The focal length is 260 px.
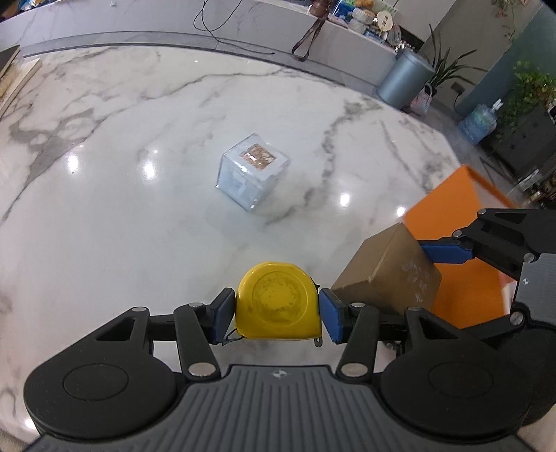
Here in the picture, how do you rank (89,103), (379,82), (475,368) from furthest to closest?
(379,82), (89,103), (475,368)

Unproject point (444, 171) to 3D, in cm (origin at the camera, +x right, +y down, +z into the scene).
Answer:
(34.5, -12.6, 44.9)

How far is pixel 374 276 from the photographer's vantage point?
0.139 m

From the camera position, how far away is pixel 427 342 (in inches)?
2.46

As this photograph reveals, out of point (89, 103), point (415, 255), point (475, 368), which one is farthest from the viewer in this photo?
point (89, 103)

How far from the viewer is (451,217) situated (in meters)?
0.236

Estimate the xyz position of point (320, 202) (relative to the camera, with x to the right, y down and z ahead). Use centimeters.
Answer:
(4.6, -3.2, 28.3)

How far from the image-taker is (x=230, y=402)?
48 mm

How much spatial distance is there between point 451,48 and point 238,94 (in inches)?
84.60

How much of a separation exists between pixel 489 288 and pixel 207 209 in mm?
271

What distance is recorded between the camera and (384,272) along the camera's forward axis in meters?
0.142

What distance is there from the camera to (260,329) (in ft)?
0.455

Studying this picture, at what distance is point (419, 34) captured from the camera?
1310 mm

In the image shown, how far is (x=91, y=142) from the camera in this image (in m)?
0.220

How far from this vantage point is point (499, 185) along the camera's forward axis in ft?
5.847

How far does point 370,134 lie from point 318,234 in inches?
9.51

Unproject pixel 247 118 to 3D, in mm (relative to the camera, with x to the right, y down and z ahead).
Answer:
(-40, -147, 312)

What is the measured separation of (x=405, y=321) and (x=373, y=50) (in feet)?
5.937

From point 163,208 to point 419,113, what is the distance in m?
1.973

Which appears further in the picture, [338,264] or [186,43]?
[186,43]

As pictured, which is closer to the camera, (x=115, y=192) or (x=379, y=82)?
(x=115, y=192)

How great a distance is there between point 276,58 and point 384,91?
2.448 ft

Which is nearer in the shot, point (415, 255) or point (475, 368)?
point (475, 368)
